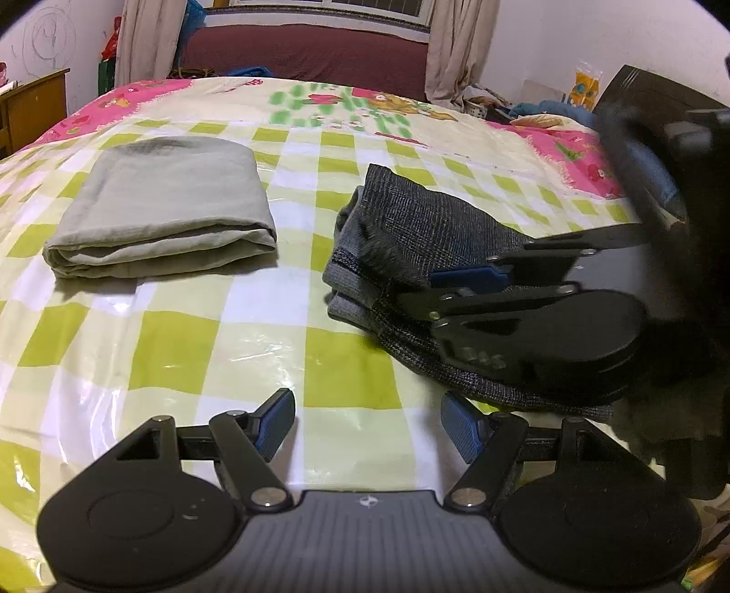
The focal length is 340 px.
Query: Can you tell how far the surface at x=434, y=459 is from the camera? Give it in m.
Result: ~0.165 m
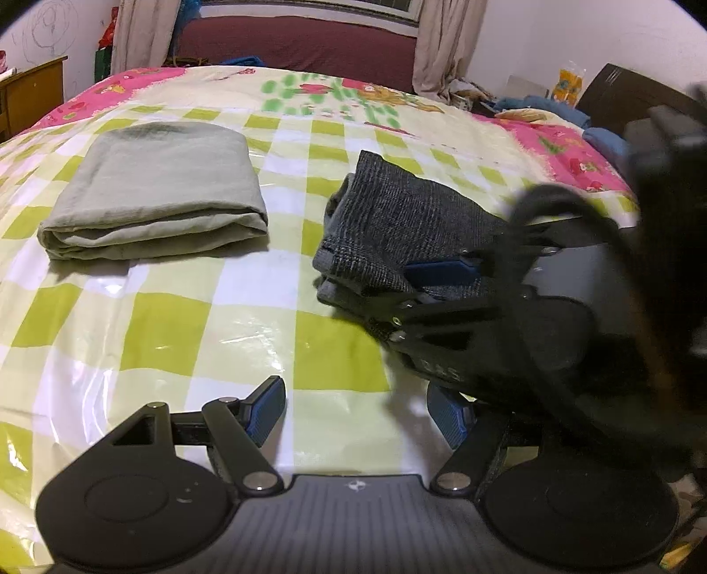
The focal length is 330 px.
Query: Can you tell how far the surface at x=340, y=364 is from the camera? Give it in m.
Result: ~0.187 m
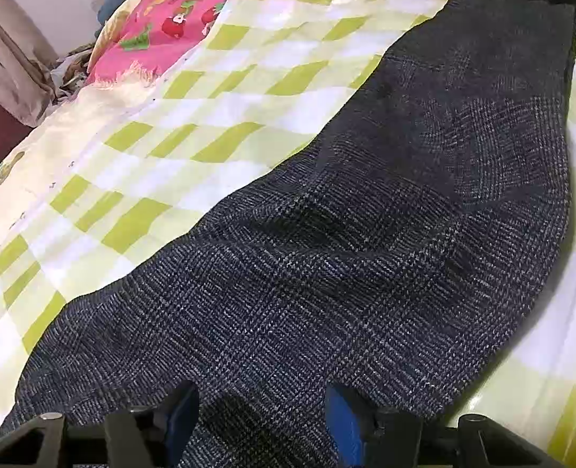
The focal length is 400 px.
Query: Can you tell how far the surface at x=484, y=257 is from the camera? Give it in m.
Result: ~0.147 m
